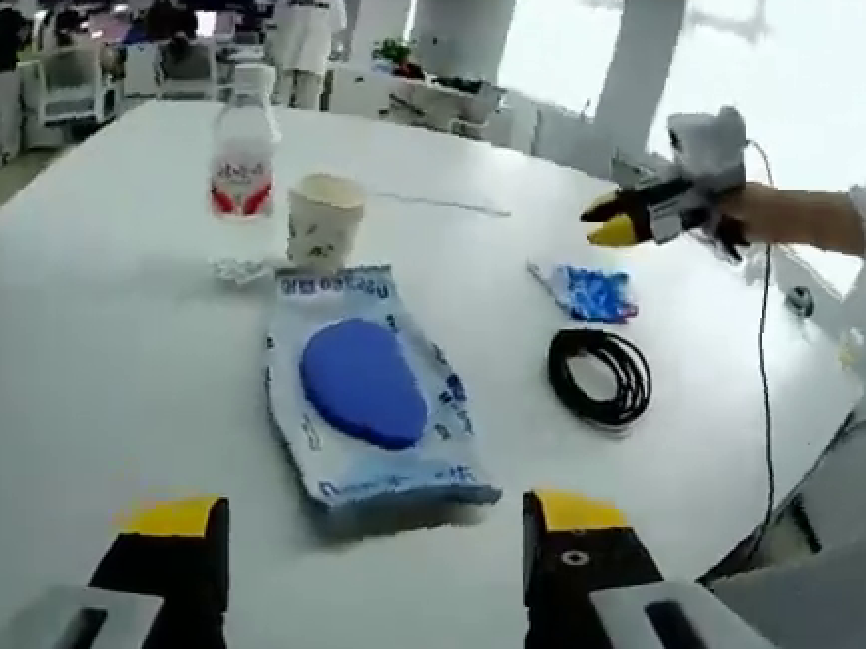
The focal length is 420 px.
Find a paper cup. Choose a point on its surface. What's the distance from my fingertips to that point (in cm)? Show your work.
Where the fingertips would meet: pixel (367, 474), depth ~ 12.4 cm
Paper cup: pixel (326, 202), depth ~ 30.8 cm
Ahead = object depth - fingertip depth = 30.8 - 12.4 = 18.4 cm
Right of the fingertips ~ -3.5 cm
Down from the fingertips ~ -13.3 cm
Straight-line distance = sqrt(ahead**2 + right**2 + down**2) = sqrt(18.4**2 + (-3.5)**2 + (-13.3)**2) = 23.0 cm
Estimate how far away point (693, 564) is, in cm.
19.6
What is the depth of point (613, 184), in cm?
133.6
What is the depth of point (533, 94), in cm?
359.6
